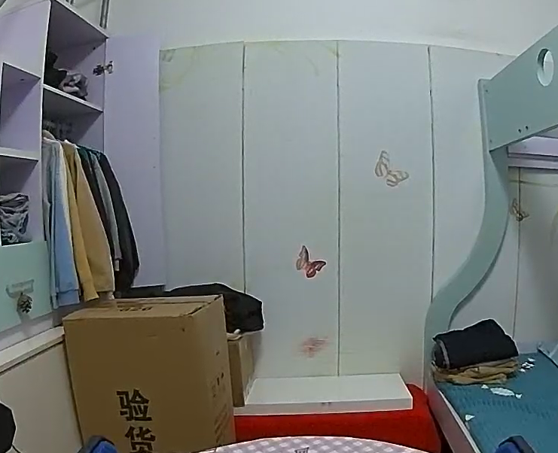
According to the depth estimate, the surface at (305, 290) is 1.96 m from the camera.
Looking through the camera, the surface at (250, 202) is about 1.97 m away.
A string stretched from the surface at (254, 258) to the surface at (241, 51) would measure 0.92 m.
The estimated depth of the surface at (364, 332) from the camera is 1.94 m.
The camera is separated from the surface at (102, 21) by 1.93 m.
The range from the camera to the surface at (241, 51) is 1.98 m.
